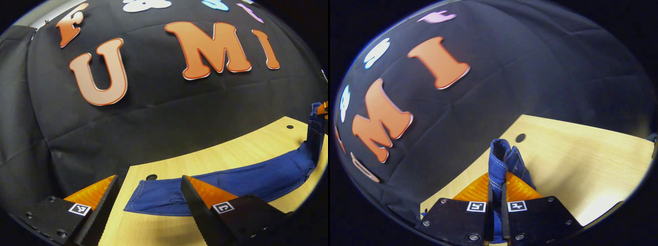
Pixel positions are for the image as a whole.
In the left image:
Between the cuffs located at column 137, row 197 and the black cloth wall located at column 153, row 118, the one lying at greater depth is the black cloth wall.
Looking through the camera, the wooden table located at column 211, row 157 is about 0.56 m away.
By my estimate, point column 246, row 127 is 0.59 m from the camera.
From where the picture was taken, point column 99, row 138 is about 0.57 m away.
In terms of distance to the camera, between point column 119, row 212 and point column 249, row 146 the larger belongs to point column 249, row 146.
Relative to the camera, point column 46, row 123 sits at a depth of 0.48 m.
The camera sees point column 56, row 192 at a depth of 0.38 m.
The z-distance from the camera to point column 123, row 116 is 0.53 m.
